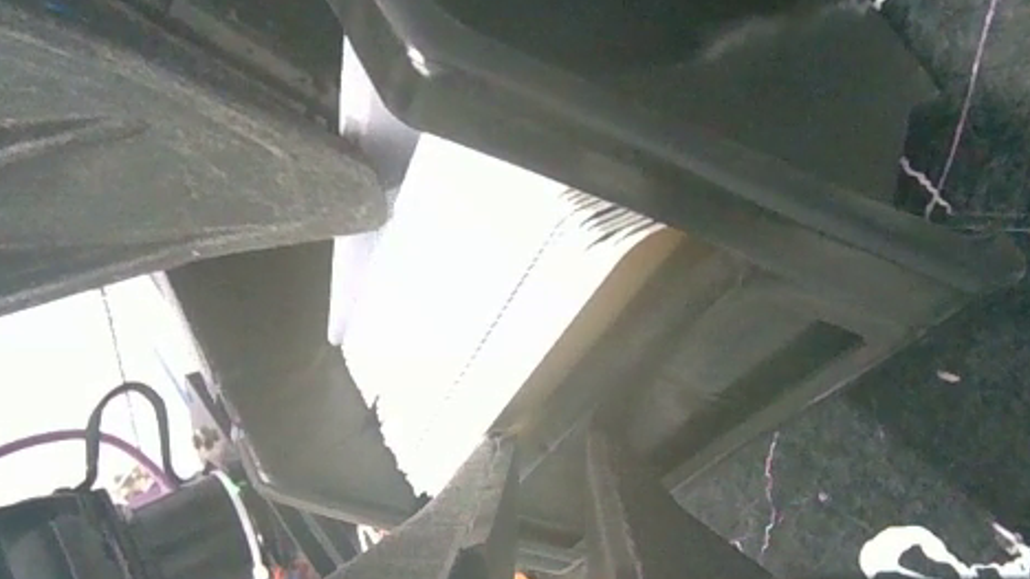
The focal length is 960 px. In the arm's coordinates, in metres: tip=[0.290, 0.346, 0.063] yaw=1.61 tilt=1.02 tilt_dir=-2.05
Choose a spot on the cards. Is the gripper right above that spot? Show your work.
Cards: pixel (476, 307)
Where the gripper would land: (550, 448)
Gap right in the picture ≈ -0.001 m
Gap up in the picture ≈ 0.026 m
Picture right, in the arm's axes = (cos(yaw), sin(yaw)) = (cos(1.61), sin(1.61)) = (-0.039, 0.999)
Picture up, in the arm's axes = (-sin(yaw), cos(yaw)) = (-0.999, -0.039)
Move = gap right × picture right + gap up × picture up = -0.001 × (-0.039, 0.999) + 0.026 × (-0.999, -0.039) = (-0.026, -0.002) m
Goal = tip + move = (0.290, 0.346) + (-0.026, -0.002) = (0.264, 0.344) m
Distance to move = √((-0.026)² + (-0.002)²) = 0.026 m
Lined up (within 0.02 m)? 0.026 ≥ 0.02, so no
